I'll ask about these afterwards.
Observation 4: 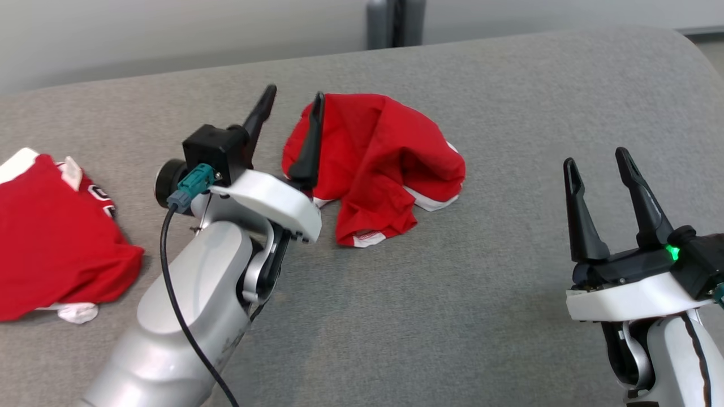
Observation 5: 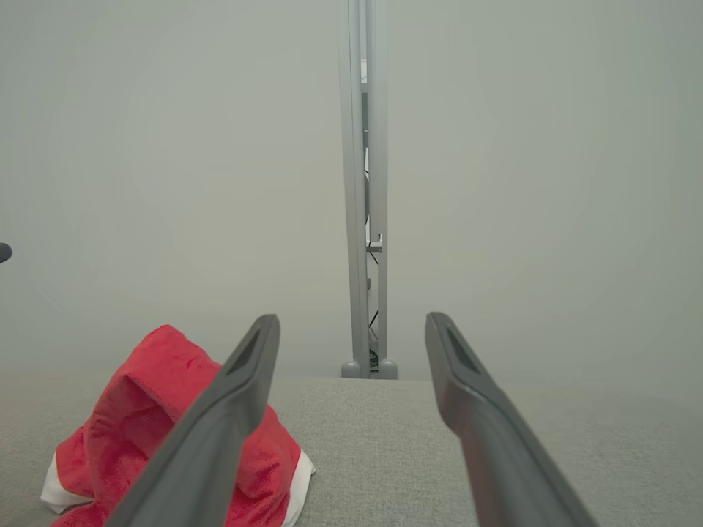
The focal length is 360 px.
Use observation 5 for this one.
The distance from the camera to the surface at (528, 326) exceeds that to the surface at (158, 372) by 46.0cm.
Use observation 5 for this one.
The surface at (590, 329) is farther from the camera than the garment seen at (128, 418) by 43.9cm.
